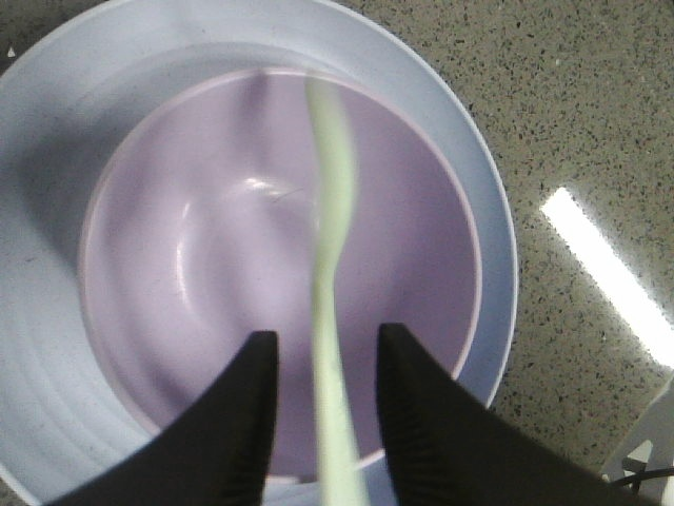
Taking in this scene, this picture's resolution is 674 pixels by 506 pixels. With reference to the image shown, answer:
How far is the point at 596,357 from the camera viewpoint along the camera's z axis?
0.261 meters

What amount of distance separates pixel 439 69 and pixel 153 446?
0.220 metres

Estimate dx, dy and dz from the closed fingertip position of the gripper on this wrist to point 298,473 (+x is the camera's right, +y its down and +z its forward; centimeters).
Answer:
(-0.8, 4.0, 3.2)

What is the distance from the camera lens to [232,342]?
209 millimetres

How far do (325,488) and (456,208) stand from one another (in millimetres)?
100

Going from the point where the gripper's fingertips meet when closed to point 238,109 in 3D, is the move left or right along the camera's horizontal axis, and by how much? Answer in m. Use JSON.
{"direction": "left", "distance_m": 0.029}

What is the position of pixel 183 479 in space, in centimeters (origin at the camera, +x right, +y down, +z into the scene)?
(-1.7, 3.0, 6.5)

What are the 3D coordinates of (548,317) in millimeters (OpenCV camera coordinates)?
(107, 42, 256)

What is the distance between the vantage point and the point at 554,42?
27.3 centimetres

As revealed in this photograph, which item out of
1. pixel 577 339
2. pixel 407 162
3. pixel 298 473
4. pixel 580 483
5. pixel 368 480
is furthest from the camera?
pixel 577 339

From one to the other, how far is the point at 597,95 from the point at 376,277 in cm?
16.2

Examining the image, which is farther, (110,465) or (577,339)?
(577,339)

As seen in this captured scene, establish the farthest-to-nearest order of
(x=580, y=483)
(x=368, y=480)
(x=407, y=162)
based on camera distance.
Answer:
(x=368, y=480), (x=407, y=162), (x=580, y=483)

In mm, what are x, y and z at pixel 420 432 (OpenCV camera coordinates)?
(15, 32, 84)

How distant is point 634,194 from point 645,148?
0.027 metres

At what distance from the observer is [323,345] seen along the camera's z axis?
188 mm

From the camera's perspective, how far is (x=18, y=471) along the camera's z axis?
0.570 feet

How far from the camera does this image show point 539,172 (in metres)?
0.263

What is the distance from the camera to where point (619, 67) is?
11.16 inches

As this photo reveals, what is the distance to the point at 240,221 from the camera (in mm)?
215

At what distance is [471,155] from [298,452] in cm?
14.7

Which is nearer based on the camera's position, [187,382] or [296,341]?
[187,382]

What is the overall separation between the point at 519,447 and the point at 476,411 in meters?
0.011

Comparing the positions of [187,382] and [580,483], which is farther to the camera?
[187,382]

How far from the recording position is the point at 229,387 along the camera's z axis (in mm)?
90

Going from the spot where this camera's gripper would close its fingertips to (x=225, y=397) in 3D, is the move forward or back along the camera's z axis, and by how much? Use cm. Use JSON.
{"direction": "back", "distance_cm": 3.4}

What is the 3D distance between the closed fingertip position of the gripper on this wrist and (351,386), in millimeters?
63
